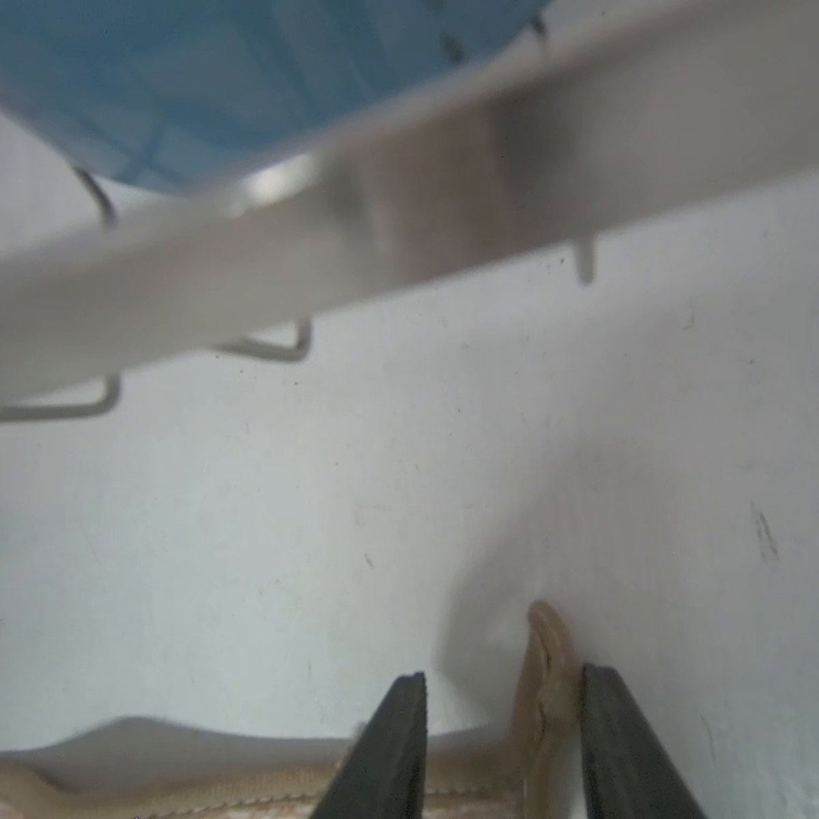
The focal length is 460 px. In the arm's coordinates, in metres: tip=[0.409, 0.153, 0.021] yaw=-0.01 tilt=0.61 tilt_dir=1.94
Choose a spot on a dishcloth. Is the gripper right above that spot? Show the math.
Dishcloth: pixel (544, 660)
Spot straight below the gripper: (466, 664)
Gap right in the image: about 0.017 m
Gap up in the image: about 0.003 m
Image right, in the arm's axes = (cos(yaw), sin(yaw)) = (cos(-0.01), sin(-0.01)) = (1.000, -0.010)
Image up, in the arm's axes = (-sin(yaw), cos(yaw)) = (0.010, 1.000)
Move = gap right * image right + gap up * image up = 0.017 * (1.000, -0.010) + 0.003 * (0.010, 1.000) = (0.017, 0.003) m
New position = tip + move = (0.409, 0.153) + (0.017, 0.003) = (0.426, 0.156) m
Length of the move = sqrt(0.017^2 + 0.003^2) = 0.017 m
Lined up (within 0.02 m)? 0.017 < 0.02, so yes
